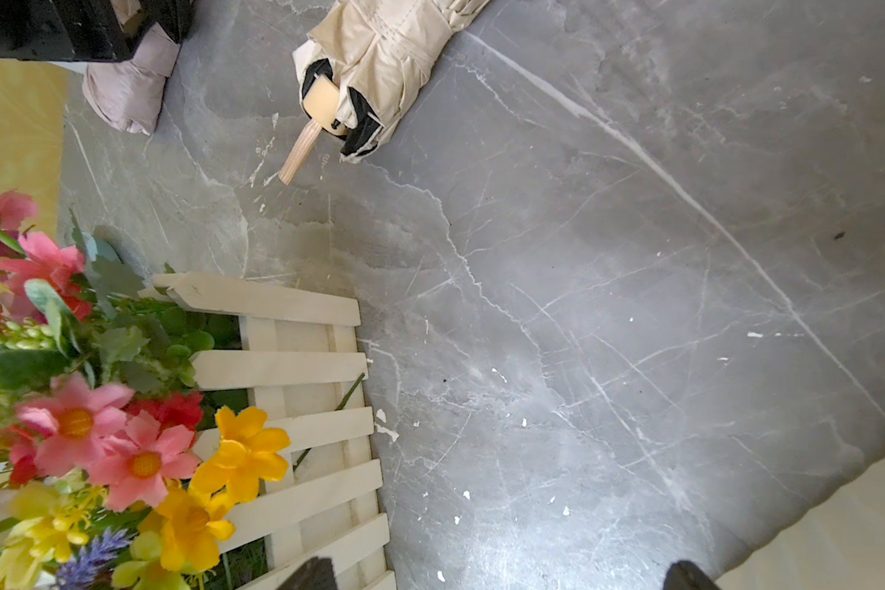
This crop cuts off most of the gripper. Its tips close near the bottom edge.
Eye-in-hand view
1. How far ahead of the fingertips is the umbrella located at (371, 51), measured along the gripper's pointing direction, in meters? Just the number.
0.219
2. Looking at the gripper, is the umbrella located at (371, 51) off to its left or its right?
left
